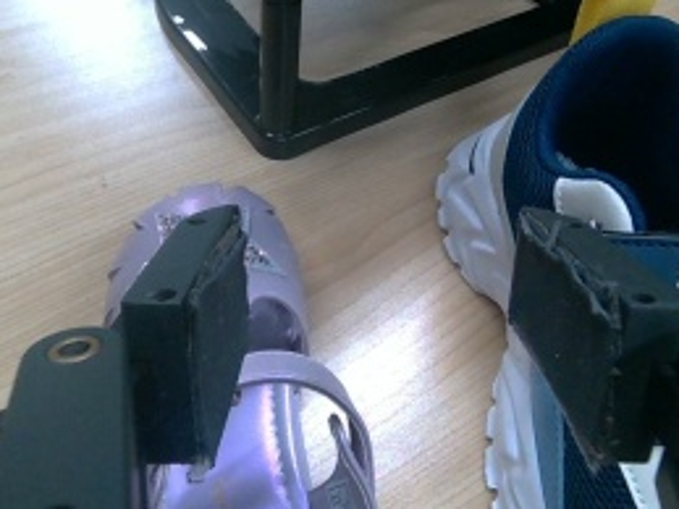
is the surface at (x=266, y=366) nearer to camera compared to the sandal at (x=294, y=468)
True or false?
True.
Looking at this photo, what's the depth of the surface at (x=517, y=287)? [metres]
0.112 m.
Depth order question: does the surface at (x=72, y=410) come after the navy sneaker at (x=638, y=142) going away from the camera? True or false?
False.
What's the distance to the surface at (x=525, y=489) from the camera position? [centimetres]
17.7 cm.
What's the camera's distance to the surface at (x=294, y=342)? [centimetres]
18.3 cm.
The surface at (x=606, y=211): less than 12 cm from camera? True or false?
False.
